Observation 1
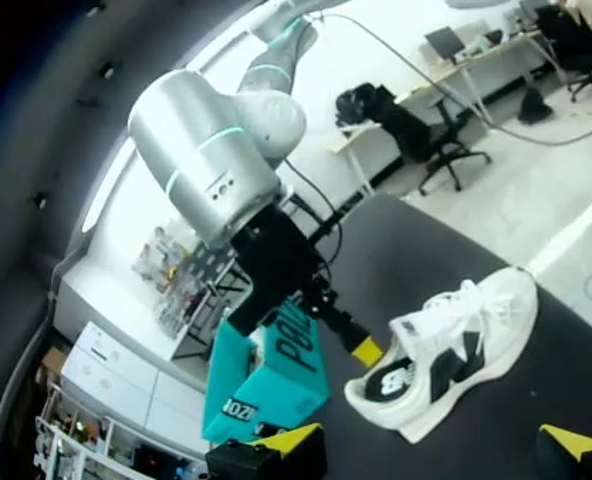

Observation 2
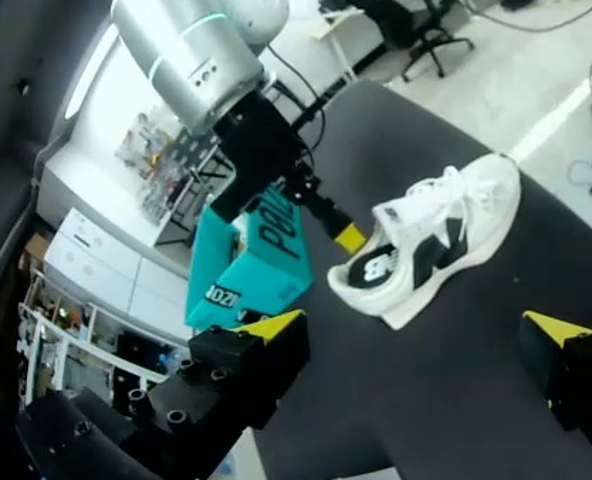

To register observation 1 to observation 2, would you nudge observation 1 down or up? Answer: Up.
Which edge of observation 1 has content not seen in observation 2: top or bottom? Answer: Top.
